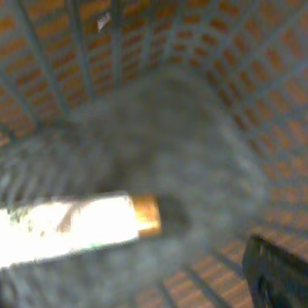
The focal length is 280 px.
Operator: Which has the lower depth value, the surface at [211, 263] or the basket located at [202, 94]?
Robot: surface at [211, 263]
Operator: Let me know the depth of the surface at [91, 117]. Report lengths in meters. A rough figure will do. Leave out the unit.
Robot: 0.35
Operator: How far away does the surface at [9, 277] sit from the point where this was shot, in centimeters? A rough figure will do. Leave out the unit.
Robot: 30
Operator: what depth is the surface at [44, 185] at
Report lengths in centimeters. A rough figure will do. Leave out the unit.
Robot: 33
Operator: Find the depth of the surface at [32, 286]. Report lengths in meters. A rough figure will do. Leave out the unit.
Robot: 0.31
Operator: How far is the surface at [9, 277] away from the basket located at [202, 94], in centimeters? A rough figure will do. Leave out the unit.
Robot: 33
